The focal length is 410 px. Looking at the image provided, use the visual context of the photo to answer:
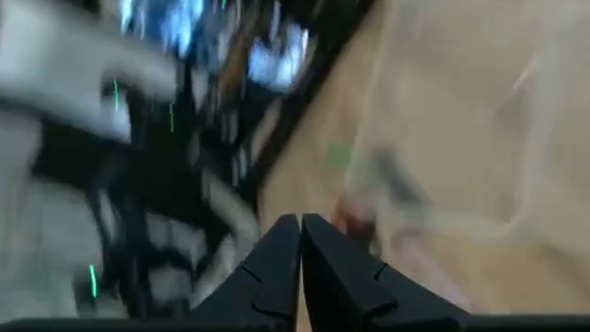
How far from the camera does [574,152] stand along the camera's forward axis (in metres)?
0.26

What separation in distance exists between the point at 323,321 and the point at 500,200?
0.823 feet

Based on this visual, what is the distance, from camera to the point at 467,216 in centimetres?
31.2

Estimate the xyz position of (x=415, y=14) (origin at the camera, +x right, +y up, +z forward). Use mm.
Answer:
(143, 180, 491)

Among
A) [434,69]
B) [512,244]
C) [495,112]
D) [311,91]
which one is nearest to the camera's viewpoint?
[512,244]

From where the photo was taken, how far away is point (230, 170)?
77.0cm

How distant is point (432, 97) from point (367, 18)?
0.25 m

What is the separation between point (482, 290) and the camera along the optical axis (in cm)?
27.8

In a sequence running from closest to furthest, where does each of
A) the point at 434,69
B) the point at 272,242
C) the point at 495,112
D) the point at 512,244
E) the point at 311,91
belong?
the point at 272,242 → the point at 512,244 → the point at 495,112 → the point at 434,69 → the point at 311,91

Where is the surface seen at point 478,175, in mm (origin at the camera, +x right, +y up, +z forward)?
(140, -7, 318)

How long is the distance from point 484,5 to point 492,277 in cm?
25.5

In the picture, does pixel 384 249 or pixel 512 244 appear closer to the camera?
pixel 512 244

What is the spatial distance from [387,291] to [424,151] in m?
0.34

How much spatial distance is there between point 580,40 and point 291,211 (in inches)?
15.86

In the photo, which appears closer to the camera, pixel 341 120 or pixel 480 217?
pixel 480 217

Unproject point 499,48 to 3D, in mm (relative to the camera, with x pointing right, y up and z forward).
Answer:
(172, 99, 351)

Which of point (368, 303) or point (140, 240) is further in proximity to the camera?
point (140, 240)

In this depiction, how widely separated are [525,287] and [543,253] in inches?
0.91

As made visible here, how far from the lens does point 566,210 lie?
250mm

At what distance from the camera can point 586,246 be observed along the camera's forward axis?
23.4 cm

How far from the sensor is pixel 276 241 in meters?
0.09

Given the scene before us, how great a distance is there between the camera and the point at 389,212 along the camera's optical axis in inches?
15.55

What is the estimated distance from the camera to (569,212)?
24.9cm
